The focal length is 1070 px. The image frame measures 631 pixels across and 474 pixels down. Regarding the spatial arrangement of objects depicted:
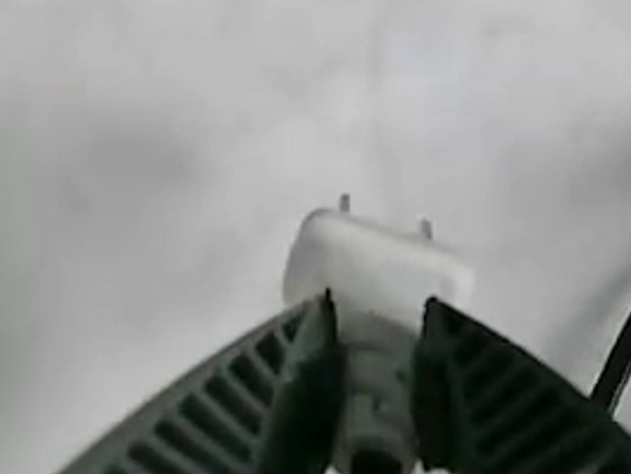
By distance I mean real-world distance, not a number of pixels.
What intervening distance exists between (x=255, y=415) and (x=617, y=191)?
0.144 meters

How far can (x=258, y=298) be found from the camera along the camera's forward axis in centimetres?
19.3

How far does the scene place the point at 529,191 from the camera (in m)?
0.219

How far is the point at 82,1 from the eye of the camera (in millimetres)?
198

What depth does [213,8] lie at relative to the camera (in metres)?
0.207

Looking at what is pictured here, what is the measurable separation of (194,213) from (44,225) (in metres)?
0.025

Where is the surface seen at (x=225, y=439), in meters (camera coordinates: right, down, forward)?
(-0.008, 0.018, 0.102)

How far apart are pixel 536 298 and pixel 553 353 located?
1.1cm

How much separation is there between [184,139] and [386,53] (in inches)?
1.87

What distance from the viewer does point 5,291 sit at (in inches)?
7.05

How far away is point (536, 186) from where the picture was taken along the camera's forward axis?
0.220 m

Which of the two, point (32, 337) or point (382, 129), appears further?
point (382, 129)

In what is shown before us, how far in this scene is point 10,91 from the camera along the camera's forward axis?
7.44 inches

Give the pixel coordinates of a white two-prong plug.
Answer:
(375,263)

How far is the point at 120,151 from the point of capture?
19.2cm

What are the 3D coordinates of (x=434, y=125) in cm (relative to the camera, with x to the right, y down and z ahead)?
(2.4, -2.3, 21.6)

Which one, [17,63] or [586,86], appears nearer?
[17,63]
